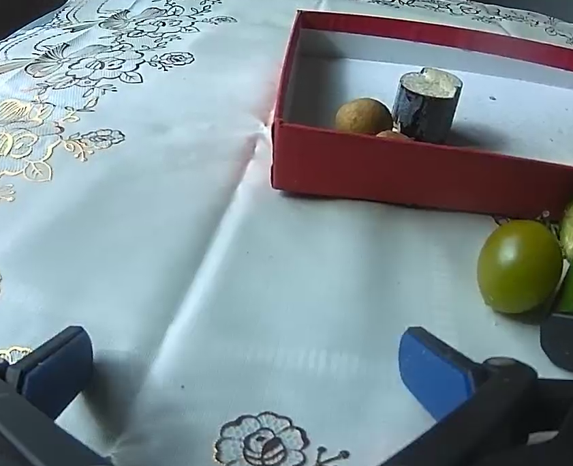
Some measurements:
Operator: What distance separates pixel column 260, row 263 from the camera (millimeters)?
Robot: approx. 194 mm
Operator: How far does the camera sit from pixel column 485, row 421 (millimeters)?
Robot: approx. 77 mm
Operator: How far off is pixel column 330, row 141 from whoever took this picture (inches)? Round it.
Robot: approx. 8 in
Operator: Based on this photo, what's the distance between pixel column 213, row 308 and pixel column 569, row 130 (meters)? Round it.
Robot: approx. 0.27 m
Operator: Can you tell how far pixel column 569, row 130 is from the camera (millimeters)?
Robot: approx. 302 mm
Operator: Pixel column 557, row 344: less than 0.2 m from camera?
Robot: yes
